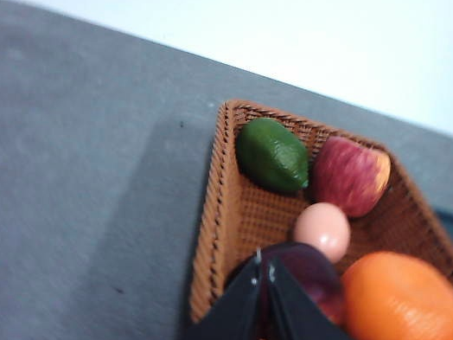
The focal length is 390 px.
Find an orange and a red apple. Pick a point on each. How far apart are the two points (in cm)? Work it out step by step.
Orange: pixel (405, 310), depth ≈ 22.1 cm
Red apple: pixel (349, 171), depth ≈ 34.7 cm
Gap in the image plane ≈ 7.9 cm
Depth gap = 34.7 − 22.1 = 12.6 cm
Straight-line distance = √(gap in the image plane² + depth gap²) = √(7.9² + 12.6²) = 14.9 cm
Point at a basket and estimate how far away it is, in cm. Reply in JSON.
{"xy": [245, 217], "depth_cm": 33.5}
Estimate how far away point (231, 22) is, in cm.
67.4
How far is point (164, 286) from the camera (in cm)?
26.1
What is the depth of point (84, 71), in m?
0.49
